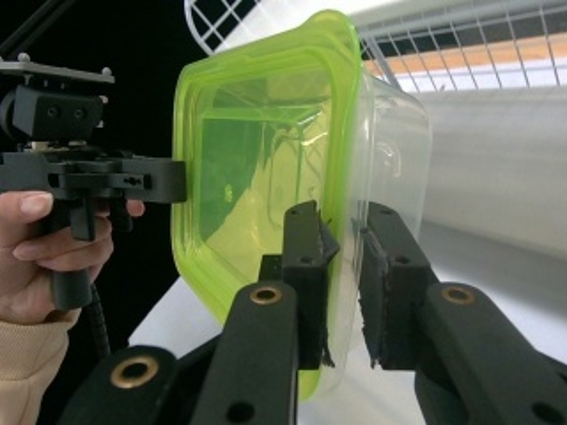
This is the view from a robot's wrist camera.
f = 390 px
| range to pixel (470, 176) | 32.4 centimetres |
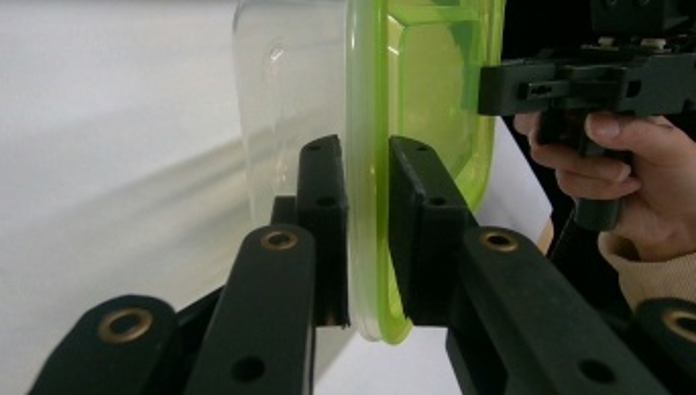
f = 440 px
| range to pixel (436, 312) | 9.1 centimetres |
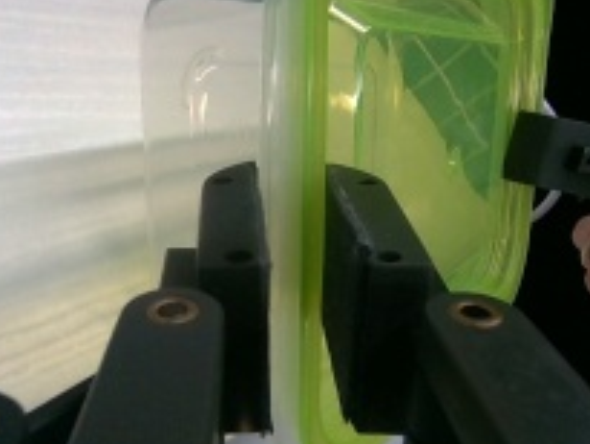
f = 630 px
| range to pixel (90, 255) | 36.3 centimetres |
